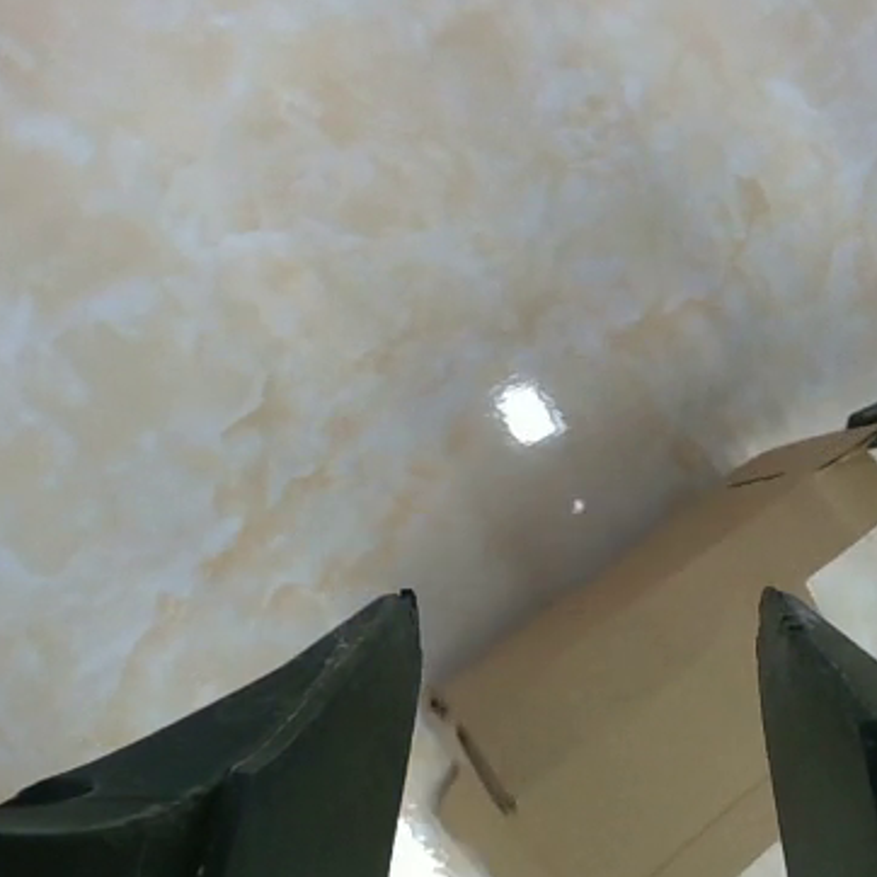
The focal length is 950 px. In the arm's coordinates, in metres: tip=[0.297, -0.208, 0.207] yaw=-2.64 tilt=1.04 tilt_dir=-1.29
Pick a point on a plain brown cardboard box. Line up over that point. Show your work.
Plain brown cardboard box: at (606, 790)
Where the gripper would land: (398, 621)
Offset right in the image ≈ 0.077 m
Offset up in the image ≈ -0.062 m
Image right, in the arm's axes = (cos(yaw), sin(yaw)) = (cos(-2.64), sin(-2.64)) = (-0.877, -0.481)
Image up, in the arm's axes = (-sin(yaw), cos(yaw)) = (0.481, -0.877)
Move = offset right × image right + offset up × image up = 0.077 × (-0.877, -0.481) + (-0.062) × (0.481, -0.877) = (-0.097, 0.017) m
New position = tip + move = (0.297, -0.208) + (-0.097, 0.017) = (0.200, -0.191) m
Distance to move = √((-0.097)² + 0.017²) = 0.098 m
Lined up before moving (within 0.02 m)? 0.098 ≥ 0.02, so no
